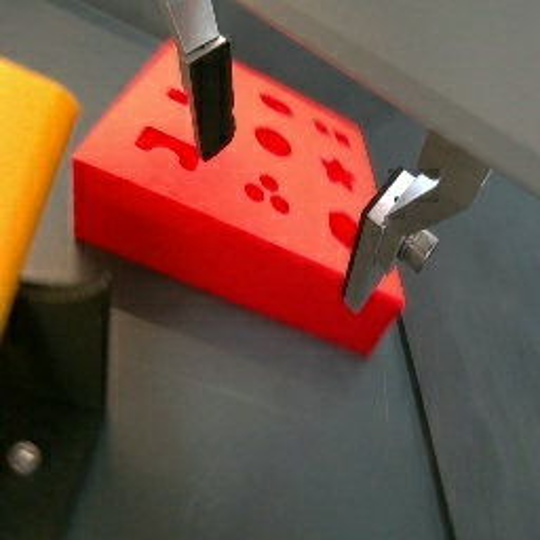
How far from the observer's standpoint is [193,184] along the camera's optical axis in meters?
0.219

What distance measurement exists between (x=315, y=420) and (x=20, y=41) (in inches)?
15.84

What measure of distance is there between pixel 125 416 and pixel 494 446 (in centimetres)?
22.4

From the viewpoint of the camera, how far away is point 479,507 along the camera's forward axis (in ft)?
0.637

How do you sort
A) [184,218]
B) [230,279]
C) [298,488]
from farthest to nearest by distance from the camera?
1. [230,279]
2. [184,218]
3. [298,488]

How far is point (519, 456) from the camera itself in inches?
7.79

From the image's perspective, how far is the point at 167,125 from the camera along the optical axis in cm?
24.9

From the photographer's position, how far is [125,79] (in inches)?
14.66

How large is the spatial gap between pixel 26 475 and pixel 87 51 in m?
0.366

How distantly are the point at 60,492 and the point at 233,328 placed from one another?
12.0 centimetres

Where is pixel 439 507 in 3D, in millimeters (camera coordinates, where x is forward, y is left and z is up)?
(210, -113, -115)

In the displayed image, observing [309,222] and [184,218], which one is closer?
[184,218]

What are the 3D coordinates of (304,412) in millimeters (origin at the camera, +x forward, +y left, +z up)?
(214, -27, -70)

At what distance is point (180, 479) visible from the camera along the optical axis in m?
0.166

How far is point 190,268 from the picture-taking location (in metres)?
0.231

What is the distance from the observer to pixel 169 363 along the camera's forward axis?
0.654 feet

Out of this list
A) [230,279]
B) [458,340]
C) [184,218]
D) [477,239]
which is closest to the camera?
[184,218]

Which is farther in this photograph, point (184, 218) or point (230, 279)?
point (230, 279)

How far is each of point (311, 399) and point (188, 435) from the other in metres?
0.084

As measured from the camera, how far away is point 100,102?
1.081 ft

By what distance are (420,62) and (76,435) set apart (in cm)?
17.4

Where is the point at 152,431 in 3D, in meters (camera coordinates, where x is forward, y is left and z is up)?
(0.174, 0.059, -0.065)

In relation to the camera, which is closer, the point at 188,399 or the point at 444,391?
the point at 188,399
